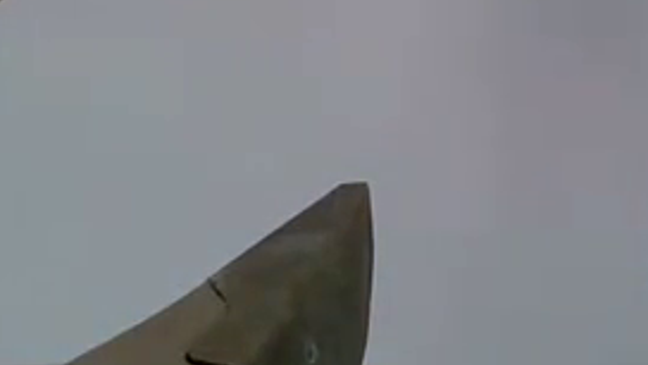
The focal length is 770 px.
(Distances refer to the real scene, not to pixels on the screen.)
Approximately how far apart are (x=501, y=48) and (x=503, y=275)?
0.138m

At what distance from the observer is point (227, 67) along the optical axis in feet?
1.221

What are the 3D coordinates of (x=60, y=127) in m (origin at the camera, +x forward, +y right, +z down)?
(0.342, -0.108, -0.024)

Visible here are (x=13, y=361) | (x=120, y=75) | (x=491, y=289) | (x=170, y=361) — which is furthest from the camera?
(x=120, y=75)

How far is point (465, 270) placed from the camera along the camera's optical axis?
321 mm

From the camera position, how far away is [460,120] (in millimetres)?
369

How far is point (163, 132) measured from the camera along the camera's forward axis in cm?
34.6

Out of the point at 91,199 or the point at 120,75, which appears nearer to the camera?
the point at 91,199

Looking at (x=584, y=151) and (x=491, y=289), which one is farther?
(x=584, y=151)

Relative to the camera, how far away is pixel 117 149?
338 mm

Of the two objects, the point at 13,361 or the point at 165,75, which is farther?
the point at 165,75

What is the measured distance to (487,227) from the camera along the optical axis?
334 millimetres

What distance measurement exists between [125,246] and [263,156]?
0.223 feet

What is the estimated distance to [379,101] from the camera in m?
0.370

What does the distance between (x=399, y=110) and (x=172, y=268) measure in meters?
0.127

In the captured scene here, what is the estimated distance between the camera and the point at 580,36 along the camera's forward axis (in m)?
0.414

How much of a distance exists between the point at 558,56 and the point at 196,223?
212 millimetres

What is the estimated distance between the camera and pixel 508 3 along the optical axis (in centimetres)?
42.3

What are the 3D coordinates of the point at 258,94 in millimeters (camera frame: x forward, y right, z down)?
(364, -29, -41)

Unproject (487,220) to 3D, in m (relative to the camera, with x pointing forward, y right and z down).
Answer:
(0.336, 0.072, 0.017)

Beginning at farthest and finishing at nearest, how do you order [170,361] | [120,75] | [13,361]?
[120,75] → [13,361] → [170,361]

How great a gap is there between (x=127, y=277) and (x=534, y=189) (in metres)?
0.177

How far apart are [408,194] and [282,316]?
272mm
